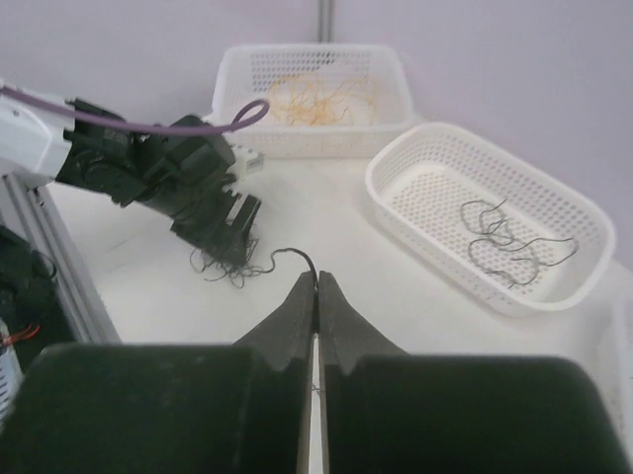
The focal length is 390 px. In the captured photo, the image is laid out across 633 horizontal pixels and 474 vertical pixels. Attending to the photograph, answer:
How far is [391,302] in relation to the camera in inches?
22.68

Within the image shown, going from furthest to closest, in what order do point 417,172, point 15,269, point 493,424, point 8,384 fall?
point 417,172 > point 8,384 > point 15,269 > point 493,424

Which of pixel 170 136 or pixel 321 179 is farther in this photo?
pixel 321 179

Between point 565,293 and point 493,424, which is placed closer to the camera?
point 493,424

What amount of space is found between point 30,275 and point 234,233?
26.6 cm

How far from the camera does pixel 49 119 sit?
0.33m

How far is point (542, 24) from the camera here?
0.54m

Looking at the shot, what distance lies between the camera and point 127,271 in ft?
1.96

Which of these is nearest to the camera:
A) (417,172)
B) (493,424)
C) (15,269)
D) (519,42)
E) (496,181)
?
(493,424)

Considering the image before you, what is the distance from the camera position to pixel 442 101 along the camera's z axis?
2.465 ft

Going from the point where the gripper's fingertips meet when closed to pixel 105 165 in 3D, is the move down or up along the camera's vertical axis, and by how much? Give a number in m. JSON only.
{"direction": "up", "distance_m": 0.090}

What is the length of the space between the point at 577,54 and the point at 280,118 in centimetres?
51.3

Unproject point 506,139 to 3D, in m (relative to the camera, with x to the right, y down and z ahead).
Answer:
(0.334, -0.181, 0.677)

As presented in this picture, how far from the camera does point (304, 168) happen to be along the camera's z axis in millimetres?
729

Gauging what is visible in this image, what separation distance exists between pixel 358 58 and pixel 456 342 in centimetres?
59.6

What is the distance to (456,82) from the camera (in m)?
0.70

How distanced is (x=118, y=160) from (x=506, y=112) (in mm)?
604

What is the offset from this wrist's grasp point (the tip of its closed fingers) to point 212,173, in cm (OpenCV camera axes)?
(-11.8, -9.5, 28.5)

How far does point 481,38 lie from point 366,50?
0.804ft

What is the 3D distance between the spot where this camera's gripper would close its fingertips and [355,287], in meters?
0.45

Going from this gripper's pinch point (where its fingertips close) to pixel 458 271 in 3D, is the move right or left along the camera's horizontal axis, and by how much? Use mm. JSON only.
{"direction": "right", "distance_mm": 203}

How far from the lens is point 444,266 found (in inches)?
22.68

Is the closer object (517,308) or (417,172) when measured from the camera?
(517,308)

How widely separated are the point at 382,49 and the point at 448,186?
0.32 m

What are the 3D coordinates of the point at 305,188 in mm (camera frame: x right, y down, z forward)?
(-23, -98, 702)

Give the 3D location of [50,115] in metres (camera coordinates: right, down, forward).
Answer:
(-0.231, -0.110, 0.331)

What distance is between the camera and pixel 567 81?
55.0cm
